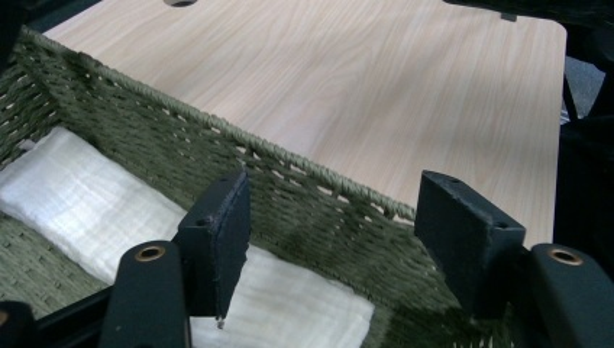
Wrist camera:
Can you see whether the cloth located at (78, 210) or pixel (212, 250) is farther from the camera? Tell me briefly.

The cloth located at (78, 210) is deeper.

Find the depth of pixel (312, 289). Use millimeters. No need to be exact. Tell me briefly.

The depth is 221 millimeters.

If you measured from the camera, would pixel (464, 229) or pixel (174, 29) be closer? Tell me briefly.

Closer: pixel (464, 229)

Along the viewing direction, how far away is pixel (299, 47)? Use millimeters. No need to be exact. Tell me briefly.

401 millimeters from the camera.

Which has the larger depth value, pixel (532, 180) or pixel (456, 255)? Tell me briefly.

Probably pixel (532, 180).

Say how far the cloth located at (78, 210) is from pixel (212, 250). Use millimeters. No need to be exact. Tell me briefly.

Estimated: 226 millimeters.

